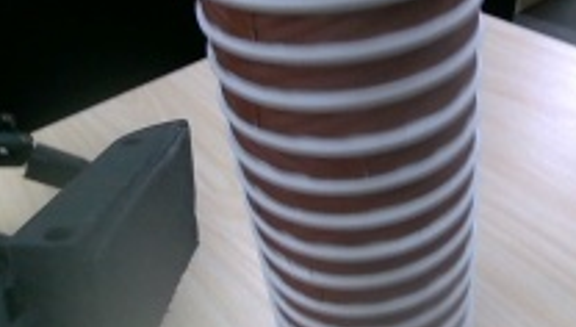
From the viewpoint of this shot, is point column 192, row 112 under 120 cm away? (yes/no) -> yes
what depth is point column 286, row 317 at -> 23.7 cm
From where this photo was taken, how far away is point column 477, row 314? -> 33.9 cm
Estimate the distance from the camera to point column 330, row 123. -> 16.6 cm
Please report the distance between the lens and point column 278, row 162. -> 18.1 cm
Distance, point column 477, row 314 to point column 192, row 112? -> 32.1 cm
I'd like the distance from the camera to point column 441, row 200. -> 19.2 cm
